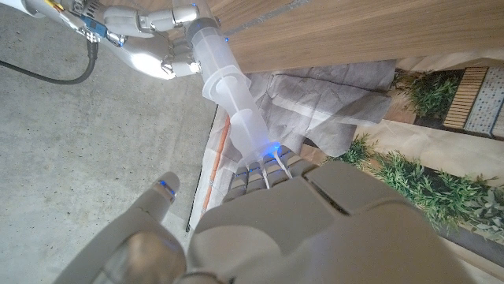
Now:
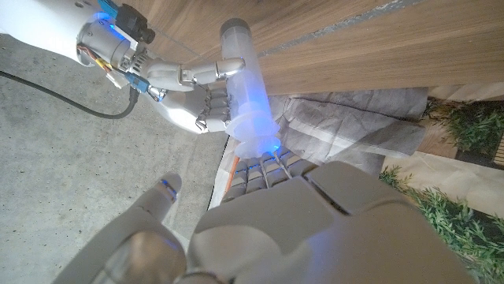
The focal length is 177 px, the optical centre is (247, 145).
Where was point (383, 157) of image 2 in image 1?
[355, 126]
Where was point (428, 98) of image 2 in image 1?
[396, 69]
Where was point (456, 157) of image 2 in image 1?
[414, 122]
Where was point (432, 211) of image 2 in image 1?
[393, 171]
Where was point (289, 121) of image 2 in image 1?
[272, 98]
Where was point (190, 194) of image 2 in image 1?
[178, 174]
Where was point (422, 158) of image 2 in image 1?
[387, 125]
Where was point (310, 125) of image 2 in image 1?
[292, 100]
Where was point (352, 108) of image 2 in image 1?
[330, 82]
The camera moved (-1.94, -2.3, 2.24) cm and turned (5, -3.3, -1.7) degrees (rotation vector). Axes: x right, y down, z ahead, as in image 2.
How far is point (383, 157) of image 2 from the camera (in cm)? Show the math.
Same point in image 1: (355, 126)
Lens distortion: small
Without the rotation = (355, 126) rotated by (-5, 3.3, 1.7) degrees = (369, 145)
Disparity in x = 369 - 383 = -14 px
Pixels from centre = 369 - 247 = 122 px
Depth = (focal length · move right - pixels from centre · move ahead) / disparity = (177 · (-1.94) - 122 · 2.24) / (-14) = (-343.38 - 273.28) / (-14) = -616.66 / (-14) = 44.0 cm
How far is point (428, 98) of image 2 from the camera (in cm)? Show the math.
Same point in image 1: (396, 69)
Lens distortion: small, but non-square pixels can throw off triangulation
Depth by eye ≈ 40.8 cm
